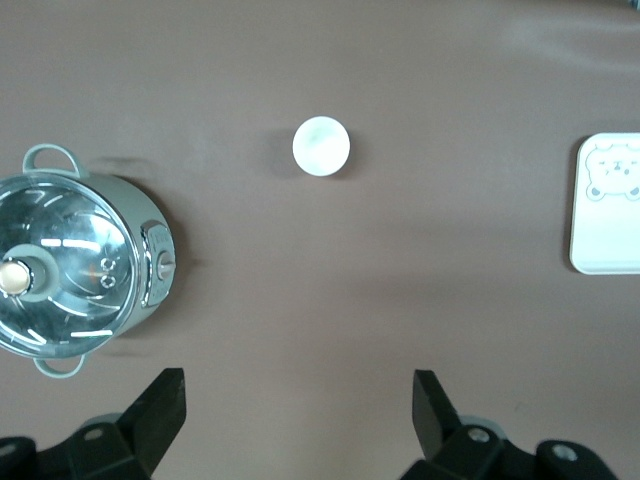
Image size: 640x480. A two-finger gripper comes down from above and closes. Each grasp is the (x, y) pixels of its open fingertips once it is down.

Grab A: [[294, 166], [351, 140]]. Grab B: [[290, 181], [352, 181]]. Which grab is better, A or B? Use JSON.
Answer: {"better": "A", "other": "slips"}

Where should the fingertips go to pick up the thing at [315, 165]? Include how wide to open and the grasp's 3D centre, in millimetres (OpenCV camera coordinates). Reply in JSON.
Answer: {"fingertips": [[290, 149], [352, 149]], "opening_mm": 90, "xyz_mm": [-3, -136, 557]}

